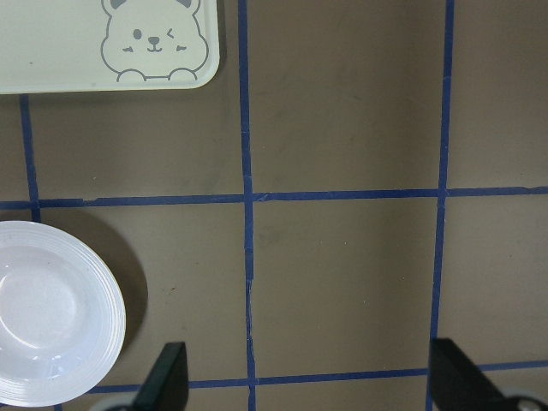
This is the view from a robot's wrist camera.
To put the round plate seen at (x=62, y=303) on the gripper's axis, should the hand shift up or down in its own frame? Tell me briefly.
It's down.
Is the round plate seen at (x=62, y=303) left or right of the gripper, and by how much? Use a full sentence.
The side offset from the fingertips to the round plate works out to 269mm to the left.
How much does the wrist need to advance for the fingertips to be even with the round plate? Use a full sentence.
Ignoring sideways offset, the round plate is ahead of the fingertips along the approach axis by 307mm.
